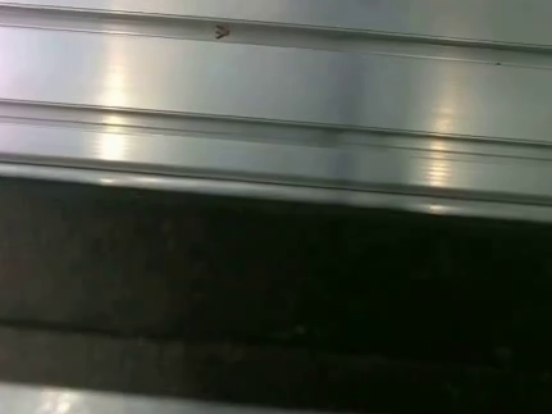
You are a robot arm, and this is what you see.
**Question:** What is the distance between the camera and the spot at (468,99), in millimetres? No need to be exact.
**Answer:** 208mm

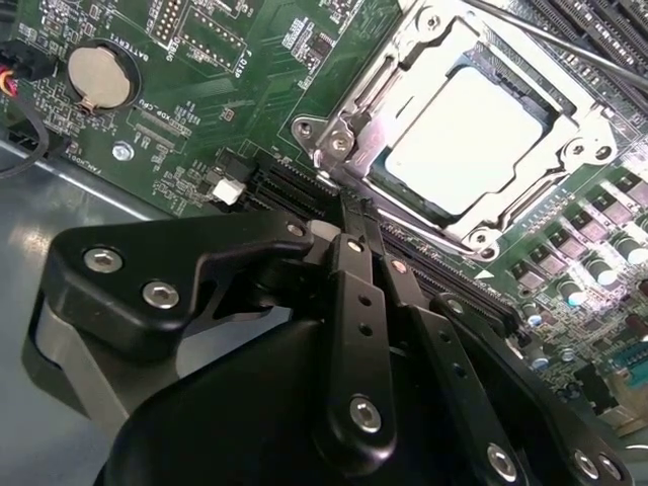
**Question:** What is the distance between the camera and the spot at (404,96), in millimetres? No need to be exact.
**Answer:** 130mm

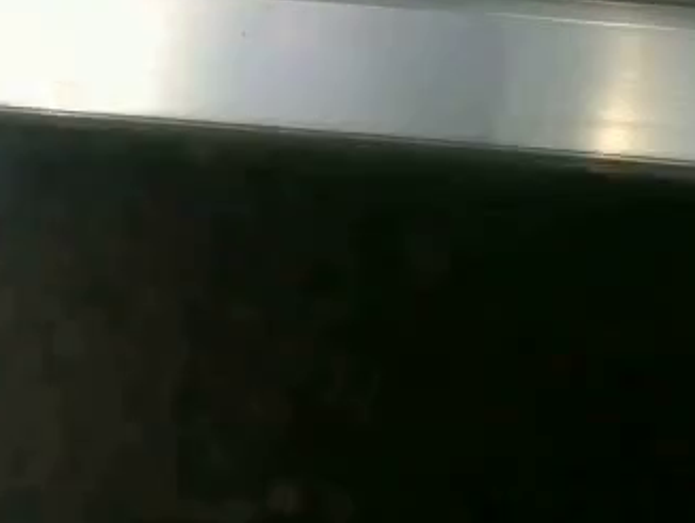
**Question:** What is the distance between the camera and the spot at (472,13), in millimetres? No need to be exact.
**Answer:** 202mm

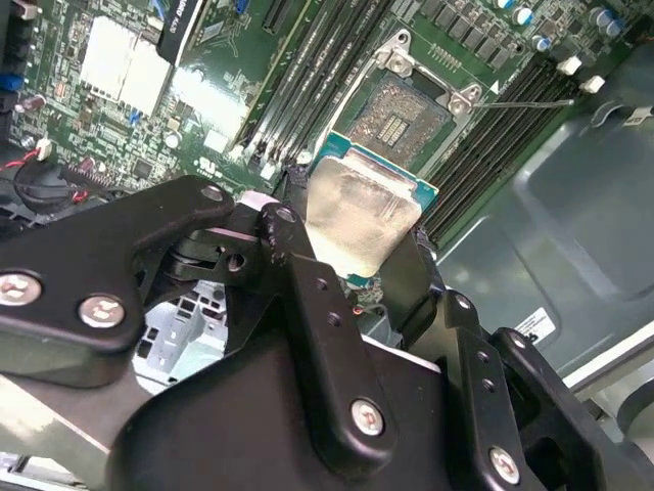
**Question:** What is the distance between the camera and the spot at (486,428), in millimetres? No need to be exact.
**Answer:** 72mm

